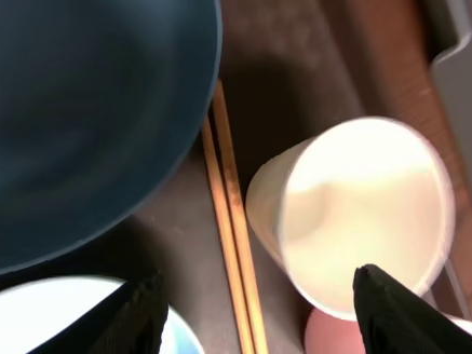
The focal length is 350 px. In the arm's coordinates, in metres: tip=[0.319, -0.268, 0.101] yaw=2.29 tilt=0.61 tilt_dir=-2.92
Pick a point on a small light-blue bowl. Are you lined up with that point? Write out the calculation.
Small light-blue bowl: at (28, 322)
Spot straight below the gripper: (195, 233)
Offset right in the picture ≈ -0.076 m
Offset up in the picture ≈ -0.036 m
Picture right, in the arm's axes = (cos(yaw), sin(yaw)) = (cos(2.29), sin(2.29)) = (-0.659, 0.752)
Picture up, in the arm's axes = (-sin(yaw), cos(yaw)) = (-0.752, -0.659)
Move = offset right × picture right + offset up × picture up = -0.076 × (-0.659, 0.752) + (-0.036) × (-0.752, -0.659) = (0.077, -0.033) m
Goal = tip + move = (0.319, -0.268) + (0.077, -0.033) = (0.396, -0.301) m
Distance to move = √(0.077² + (-0.033)²) = 0.084 m
Lined up (within 0.02 m)? 0.084 ≥ 0.02, so no
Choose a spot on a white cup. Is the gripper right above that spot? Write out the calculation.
White cup: at (363, 208)
Spot straight below the gripper: (195, 233)
Offset right in the picture ≈ 0.079 m
Offset up in the picture ≈ 0.014 m
Picture right, in the arm's axes = (cos(yaw), sin(yaw)) = (cos(2.29), sin(2.29)) = (-0.659, 0.752)
Picture up, in the arm's axes = (-sin(yaw), cos(yaw)) = (-0.752, -0.659)
Move = offset right × picture right + offset up × picture up = 0.079 × (-0.659, 0.752) + 0.014 × (-0.752, -0.659) = (-0.063, 0.050) m
Goal = tip + move = (0.319, -0.268) + (-0.063, 0.050) = (0.256, -0.218) m
Distance to move = √((-0.063)² + 0.050²) = 0.080 m
Lined up (within 0.02 m)? 0.080 ≥ 0.02, so no
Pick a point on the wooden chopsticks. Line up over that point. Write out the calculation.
Wooden chopsticks: at (233, 214)
Spot straight below the gripper: (195, 233)
Offset right in the picture ≈ 0.021 m
Offset up in the picture ≈ 0.010 m
Picture right, in the arm's axes = (cos(yaw), sin(yaw)) = (cos(2.29), sin(2.29)) = (-0.659, 0.752)
Picture up, in the arm's axes = (-sin(yaw), cos(yaw)) = (-0.752, -0.659)
Move = offset right × picture right + offset up × picture up = 0.021 × (-0.659, 0.752) + 0.010 × (-0.752, -0.659) = (-0.021, 0.009) m
Goal = tip + move = (0.319, -0.268) + (-0.021, 0.009) = (0.298, -0.259) m
Distance to move = √((-0.021)² + 0.009²) = 0.023 m
Already lined up (within 0.02 m)? 0.023 ≥ 0.02, so no
